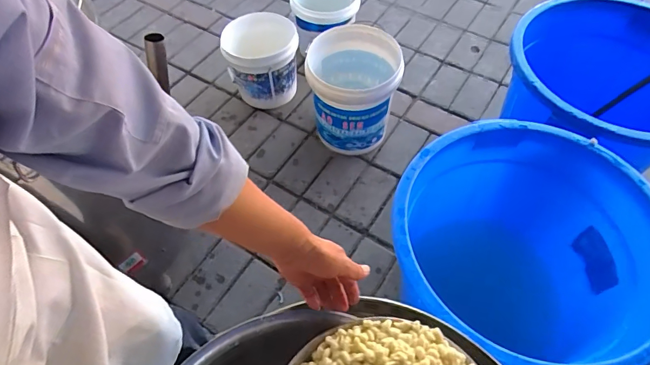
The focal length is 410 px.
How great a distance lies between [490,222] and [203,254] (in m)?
0.856

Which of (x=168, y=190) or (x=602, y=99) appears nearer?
(x=168, y=190)

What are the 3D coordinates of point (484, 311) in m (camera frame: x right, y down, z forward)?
(0.400, 0.323, 1.009)

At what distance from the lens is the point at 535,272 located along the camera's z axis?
0.996 meters

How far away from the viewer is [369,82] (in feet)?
4.863

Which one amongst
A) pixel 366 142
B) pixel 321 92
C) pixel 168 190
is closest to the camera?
pixel 168 190

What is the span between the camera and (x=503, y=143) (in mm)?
932

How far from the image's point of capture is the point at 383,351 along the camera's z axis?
45.0cm

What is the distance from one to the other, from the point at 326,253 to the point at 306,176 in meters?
0.941

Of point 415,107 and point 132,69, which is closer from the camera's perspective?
point 132,69

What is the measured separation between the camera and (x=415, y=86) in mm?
1884

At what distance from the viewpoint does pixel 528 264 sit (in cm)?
100.5

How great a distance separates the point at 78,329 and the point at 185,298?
2.250 feet

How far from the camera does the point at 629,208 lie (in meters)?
0.816

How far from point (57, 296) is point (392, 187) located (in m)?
1.098

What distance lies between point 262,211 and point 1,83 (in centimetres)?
26.6

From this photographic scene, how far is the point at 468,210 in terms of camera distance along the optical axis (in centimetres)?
101.6

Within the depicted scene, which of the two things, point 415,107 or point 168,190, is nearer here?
point 168,190

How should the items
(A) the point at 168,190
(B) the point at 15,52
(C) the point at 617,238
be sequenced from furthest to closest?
(C) the point at 617,238 > (A) the point at 168,190 > (B) the point at 15,52

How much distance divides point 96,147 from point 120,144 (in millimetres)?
17

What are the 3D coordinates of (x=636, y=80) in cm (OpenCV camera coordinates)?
(92.5, -30.2, 117.4)

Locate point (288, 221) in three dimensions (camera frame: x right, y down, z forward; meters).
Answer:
(-0.042, 0.044, 0.471)

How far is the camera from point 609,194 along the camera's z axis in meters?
0.848
